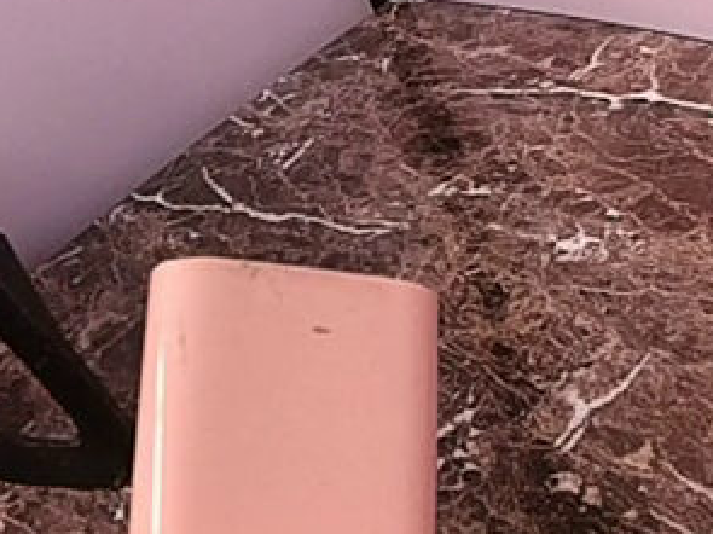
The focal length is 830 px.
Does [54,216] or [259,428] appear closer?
[259,428]

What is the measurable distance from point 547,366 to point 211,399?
0.33 m

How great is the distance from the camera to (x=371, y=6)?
0.90m

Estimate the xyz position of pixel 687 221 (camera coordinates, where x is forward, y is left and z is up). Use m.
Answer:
(0.455, -0.191, 0.030)

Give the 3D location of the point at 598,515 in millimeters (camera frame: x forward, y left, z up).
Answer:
(338, -107, -104)

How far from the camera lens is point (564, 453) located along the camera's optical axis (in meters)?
0.37

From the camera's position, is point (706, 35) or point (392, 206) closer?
point (392, 206)

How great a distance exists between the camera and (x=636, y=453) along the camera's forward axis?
355 mm

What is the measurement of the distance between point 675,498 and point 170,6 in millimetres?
616

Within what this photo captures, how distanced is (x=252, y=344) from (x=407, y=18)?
0.73 m

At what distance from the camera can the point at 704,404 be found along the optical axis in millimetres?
360

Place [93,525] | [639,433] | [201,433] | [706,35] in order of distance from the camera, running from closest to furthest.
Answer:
[201,433] → [639,433] → [93,525] → [706,35]

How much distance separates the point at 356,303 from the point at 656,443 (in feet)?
0.94

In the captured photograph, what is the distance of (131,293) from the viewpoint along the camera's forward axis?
1.941 feet

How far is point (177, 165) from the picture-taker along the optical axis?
720 millimetres

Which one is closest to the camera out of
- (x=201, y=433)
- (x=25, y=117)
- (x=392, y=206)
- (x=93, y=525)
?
(x=201, y=433)

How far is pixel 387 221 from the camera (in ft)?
1.80

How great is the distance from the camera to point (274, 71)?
0.84m

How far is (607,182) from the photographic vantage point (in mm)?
503

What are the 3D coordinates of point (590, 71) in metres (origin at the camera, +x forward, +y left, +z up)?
(0.609, -0.180, 0.151)

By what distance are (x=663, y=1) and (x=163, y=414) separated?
0.64 meters

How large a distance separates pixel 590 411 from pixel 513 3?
507 mm

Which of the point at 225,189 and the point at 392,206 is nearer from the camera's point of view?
the point at 392,206
